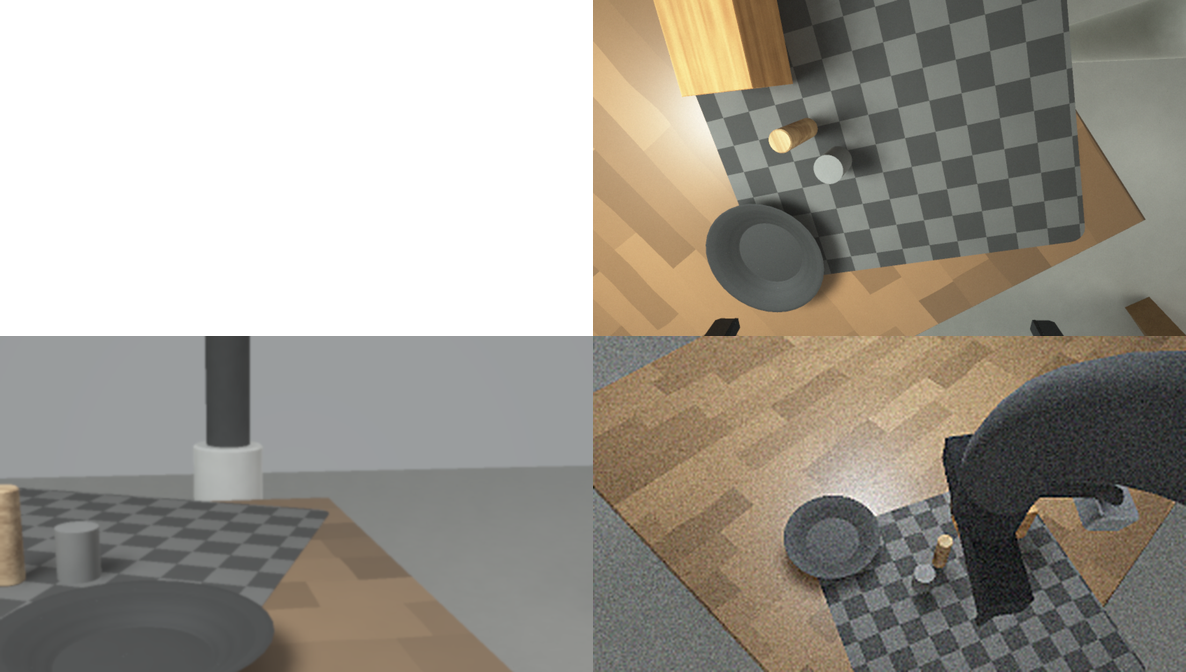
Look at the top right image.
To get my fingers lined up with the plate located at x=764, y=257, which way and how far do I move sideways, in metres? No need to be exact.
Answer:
0.15 m to the left.
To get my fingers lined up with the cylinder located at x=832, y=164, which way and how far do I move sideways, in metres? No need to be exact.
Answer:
0.05 m to the left.
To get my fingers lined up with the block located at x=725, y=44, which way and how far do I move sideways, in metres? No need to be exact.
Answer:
0.12 m to the left.
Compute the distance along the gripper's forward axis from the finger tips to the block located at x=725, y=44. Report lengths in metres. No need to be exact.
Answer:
0.17 m.
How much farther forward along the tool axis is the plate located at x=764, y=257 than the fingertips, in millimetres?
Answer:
222 mm.
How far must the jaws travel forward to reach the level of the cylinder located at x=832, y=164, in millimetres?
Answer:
189 mm.
